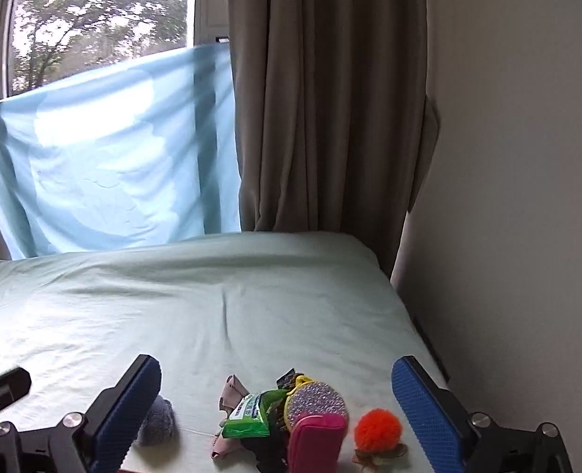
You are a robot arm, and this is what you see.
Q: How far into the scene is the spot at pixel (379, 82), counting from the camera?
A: 70.5 cm
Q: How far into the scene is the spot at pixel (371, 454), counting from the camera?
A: 31.2 cm
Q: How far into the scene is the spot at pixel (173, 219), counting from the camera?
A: 102.2 cm
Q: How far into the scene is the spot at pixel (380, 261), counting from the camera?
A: 98.0 cm
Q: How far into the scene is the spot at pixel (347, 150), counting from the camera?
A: 82.0 cm
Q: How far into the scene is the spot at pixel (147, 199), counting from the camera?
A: 96.7 cm
